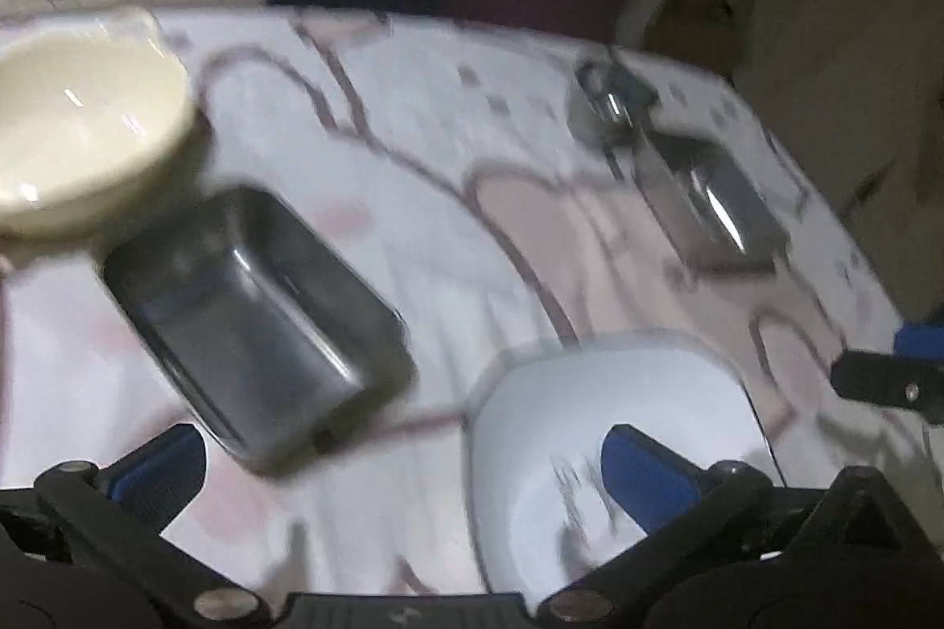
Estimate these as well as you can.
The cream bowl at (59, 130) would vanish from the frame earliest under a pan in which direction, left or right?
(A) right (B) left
A
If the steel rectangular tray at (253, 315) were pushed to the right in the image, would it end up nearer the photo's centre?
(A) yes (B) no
A
